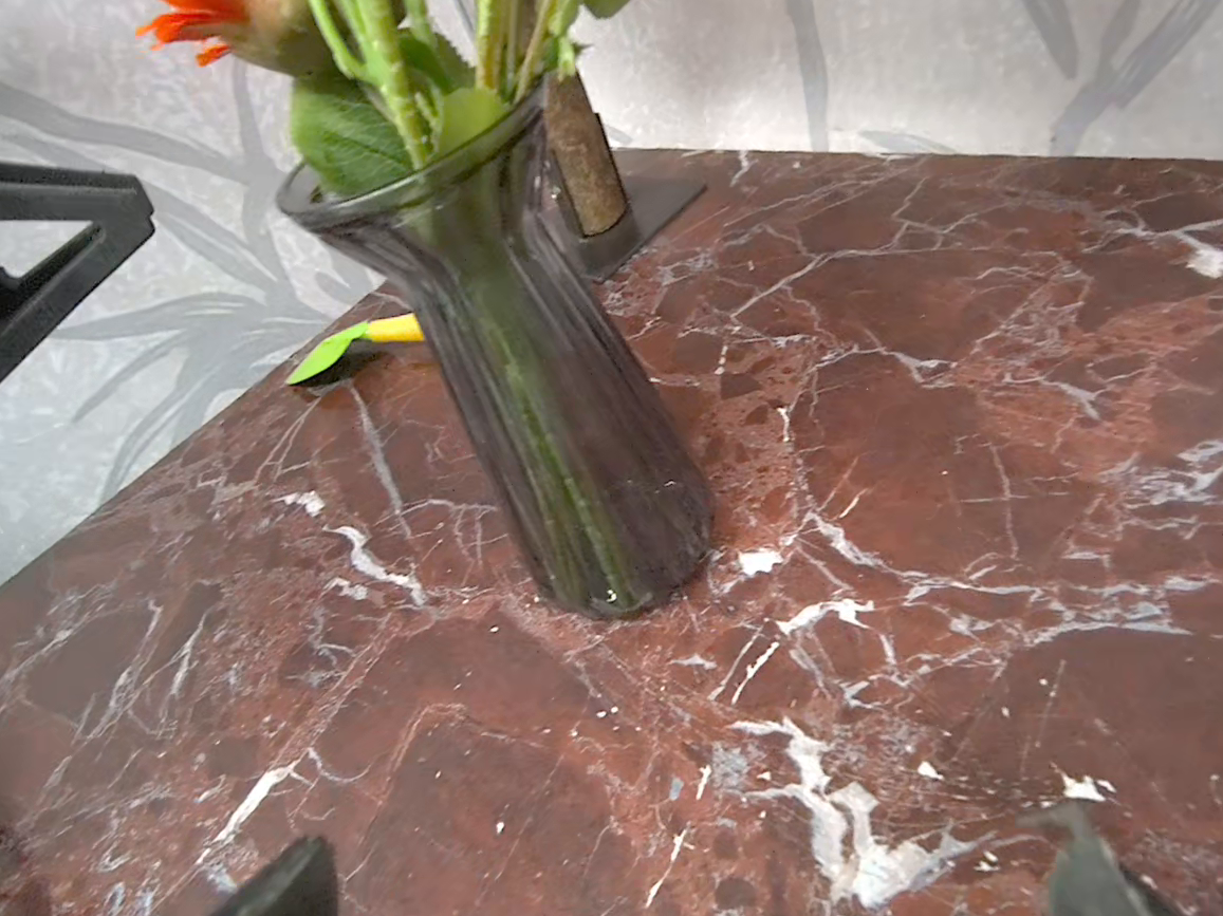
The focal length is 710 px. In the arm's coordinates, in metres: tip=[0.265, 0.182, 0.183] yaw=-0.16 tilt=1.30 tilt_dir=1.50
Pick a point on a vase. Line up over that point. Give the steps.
Vase: pixel (600, 485)
Where the gripper would land: below the image
Offset right in the image: about -0.069 m
Offset up in the image: about 0.178 m
Image right, in the arm's axes = (cos(yaw), sin(yaw)) = (cos(-0.16), sin(-0.16)) = (0.987, -0.159)
Image up, in the arm's axes = (-sin(yaw), cos(yaw)) = (0.159, 0.987)
Move = offset right * image right + offset up * image up = -0.069 * (0.987, -0.159) + 0.178 * (0.159, 0.987) = (-0.040, 0.187) m
Target = tip + move = (0.265, 0.182) + (-0.040, 0.187) = (0.225, 0.369) m
Length of the move = sqrt((-0.040)^2 + 0.187^2) = 0.191 m
Lined up before the move (within 0.02 m)? 0.191 >= 0.02, so no
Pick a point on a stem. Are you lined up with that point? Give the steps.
Stem: pixel (558, 14)
Where the gripper would land: below the image
Offset right in the image: about -0.027 m
Offset up in the image: about 0.216 m
Image right, in the arm's axes = (cos(yaw), sin(yaw)) = (cos(-0.16), sin(-0.16)) = (0.987, -0.159)
Image up, in the arm's axes = (-sin(yaw), cos(yaw)) = (0.159, 0.987)
Move = offset right * image right + offset up * image up = -0.027 * (0.987, -0.159) + 0.216 * (0.159, 0.987) = (0.008, 0.217) m
Target = tip + move = (0.265, 0.182) + (0.008, 0.217) = (0.273, 0.399) m
Length of the move = sqrt(0.008^2 + 0.217^2) = 0.217 m
Lined up (within 0.02 m)? 0.217 >= 0.02, so no
